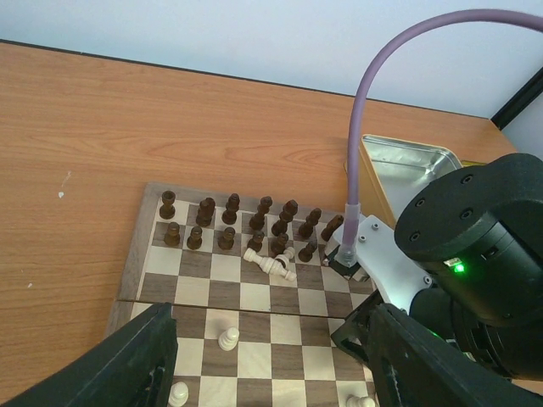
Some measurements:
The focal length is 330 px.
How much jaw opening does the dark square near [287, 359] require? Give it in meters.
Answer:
0.029 m.
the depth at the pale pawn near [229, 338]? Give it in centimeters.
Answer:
28.1 cm.
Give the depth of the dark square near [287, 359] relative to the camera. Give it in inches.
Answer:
11.8 in.
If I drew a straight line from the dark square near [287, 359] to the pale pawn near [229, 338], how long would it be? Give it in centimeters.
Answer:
6.0 cm.
